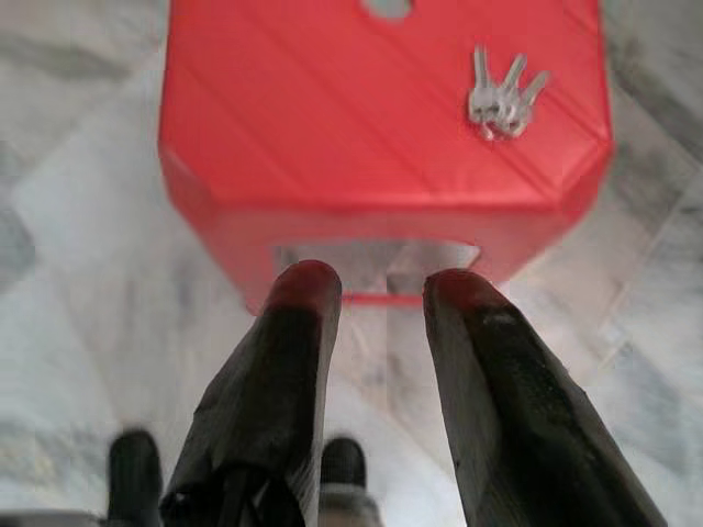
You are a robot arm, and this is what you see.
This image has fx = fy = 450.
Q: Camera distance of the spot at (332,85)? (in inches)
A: 10.2 in.
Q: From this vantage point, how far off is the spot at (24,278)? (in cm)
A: 67.7 cm.
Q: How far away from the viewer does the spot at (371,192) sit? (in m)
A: 0.248 m.
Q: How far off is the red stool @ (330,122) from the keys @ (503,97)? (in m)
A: 0.102 m.
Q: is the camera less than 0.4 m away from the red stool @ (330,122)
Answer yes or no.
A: Yes.
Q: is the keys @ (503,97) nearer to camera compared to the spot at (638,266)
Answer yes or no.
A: Yes.
